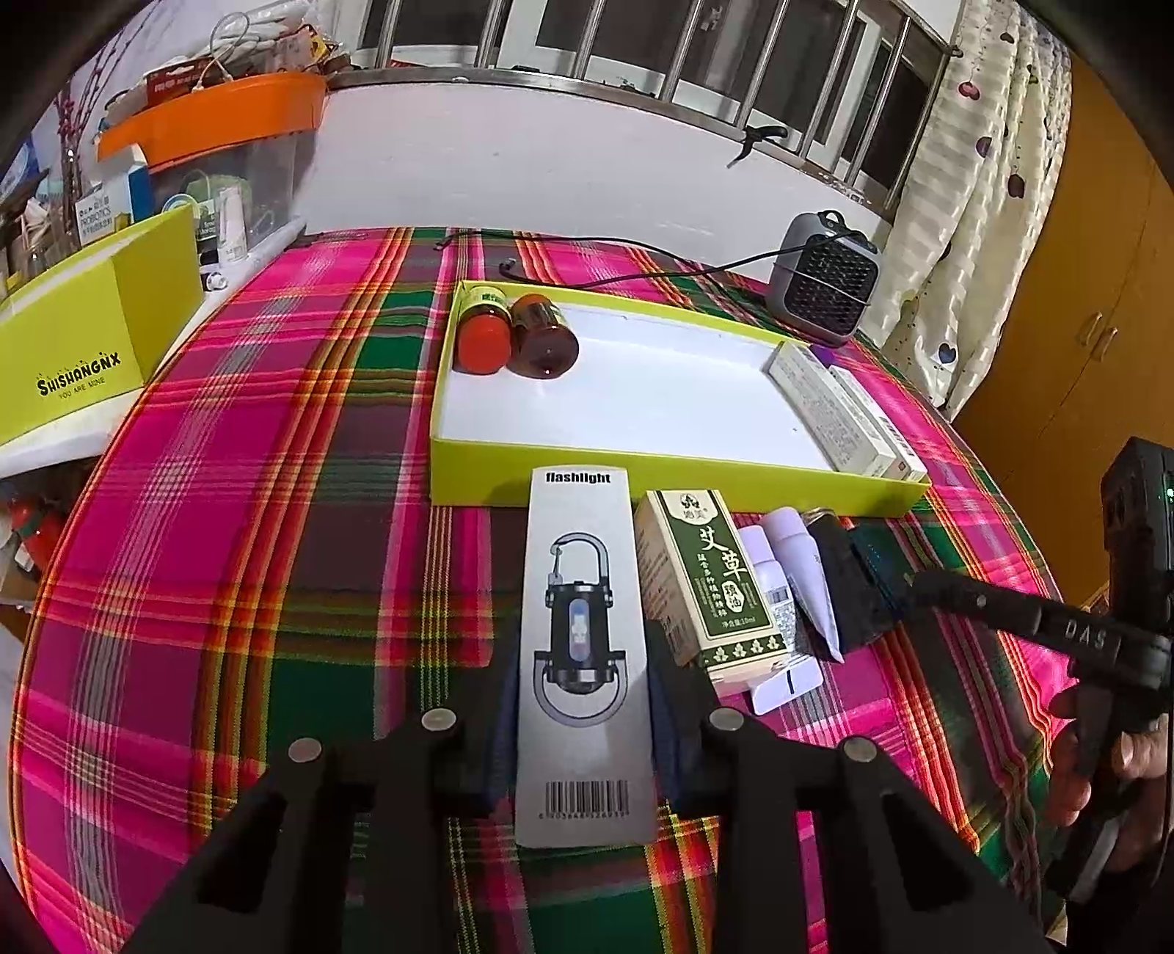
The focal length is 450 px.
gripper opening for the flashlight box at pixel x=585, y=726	29 millimeters
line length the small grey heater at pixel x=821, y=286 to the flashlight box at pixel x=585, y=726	478 millimeters
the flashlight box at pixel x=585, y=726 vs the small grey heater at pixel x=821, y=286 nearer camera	the flashlight box
